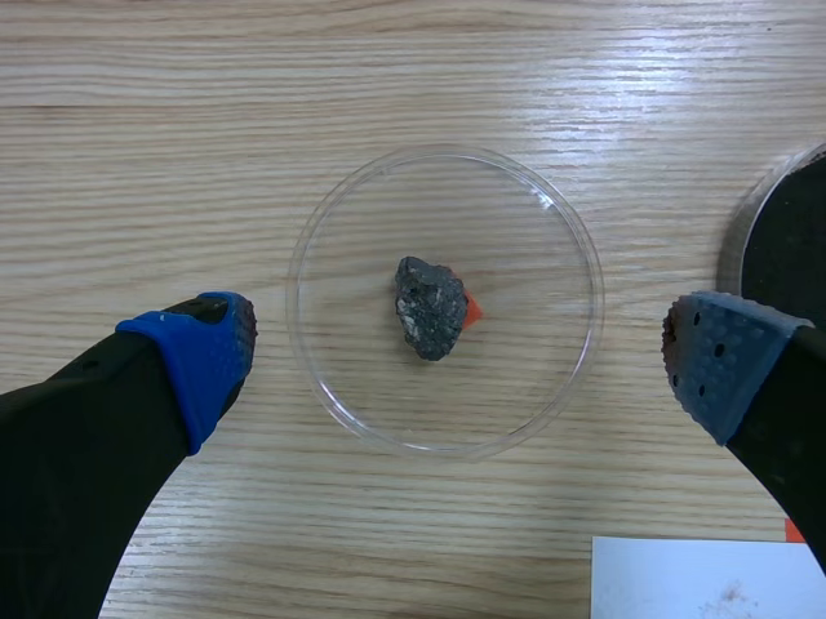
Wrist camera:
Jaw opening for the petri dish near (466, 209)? around 9.6 cm
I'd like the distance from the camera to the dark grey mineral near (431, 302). around 14.2 cm
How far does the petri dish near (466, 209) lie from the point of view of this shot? around 15.3 cm
